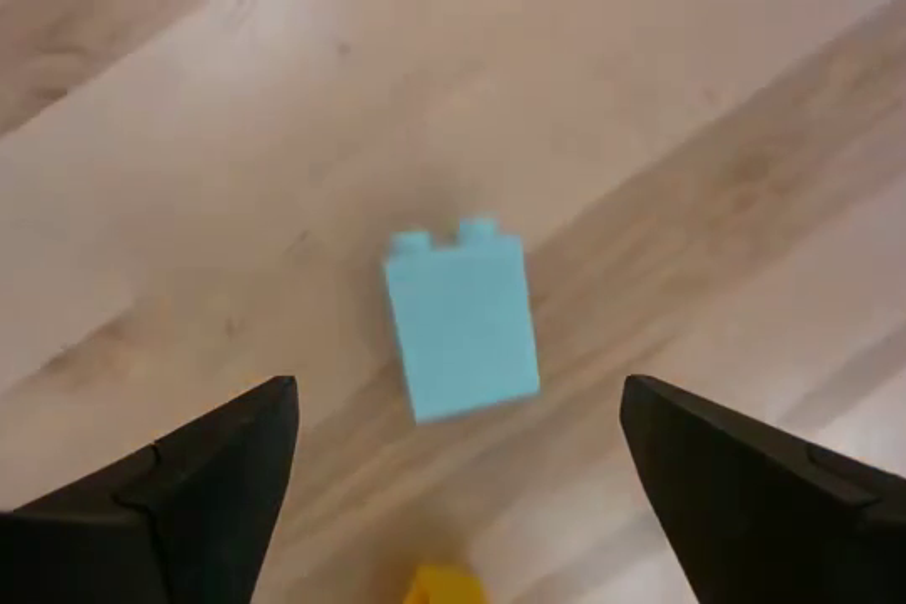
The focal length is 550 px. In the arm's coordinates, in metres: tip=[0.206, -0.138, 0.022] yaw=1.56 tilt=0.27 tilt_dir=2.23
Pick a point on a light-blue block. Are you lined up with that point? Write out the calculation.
Light-blue block: at (460, 328)
Going straight down, the gripper lands at: (447, 375)
Gap right in the image: about 0.003 m
Gap up in the image: about 0.011 m
Image right, in the arm's axes = (cos(yaw), sin(yaw)) = (cos(1.56), sin(1.56)) = (0.011, 1.000)
Image up, in the arm's axes = (-sin(yaw), cos(yaw)) = (-1.000, 0.011)
Move = gap right * image right + gap up * image up = 0.003 * (0.011, 1.000) + 0.011 * (-1.000, 0.011) = (-0.011, 0.003) m
Target = tip + move = (0.206, -0.138) + (-0.011, 0.003) = (0.195, -0.135) m
Distance to move = sqrt((-0.011)^2 + 0.003^2) = 0.011 m
Lined up (within 0.02 m)? 0.011 < 0.02, so yes
